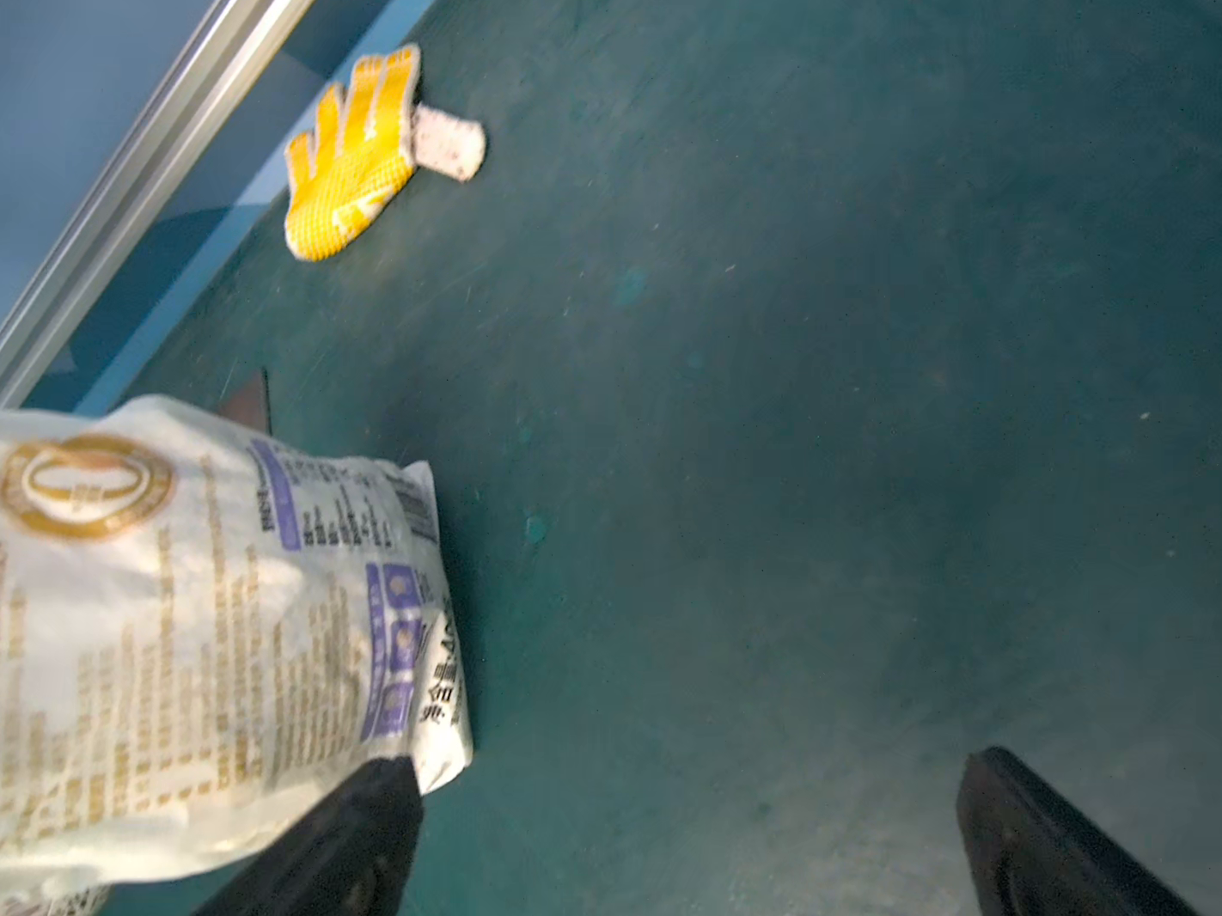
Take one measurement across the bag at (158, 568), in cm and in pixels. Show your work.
Real size: about 15.4 cm
Edges: (158, 398), (158, 879)
Apparent size = 879 - 398 = 481 px
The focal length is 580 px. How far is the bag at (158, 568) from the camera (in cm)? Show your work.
Distance from the camera = focal length * real size / apparent size = 580 * 15.4 / 481 = 18.6 cm
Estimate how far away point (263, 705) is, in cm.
19.6
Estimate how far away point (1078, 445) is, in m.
0.184
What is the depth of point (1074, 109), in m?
0.202
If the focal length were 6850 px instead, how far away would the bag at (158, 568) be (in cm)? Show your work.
Distance from the camera = focal length * real size / apparent size = 6850 * 15.4 / 481 = 219.3 cm
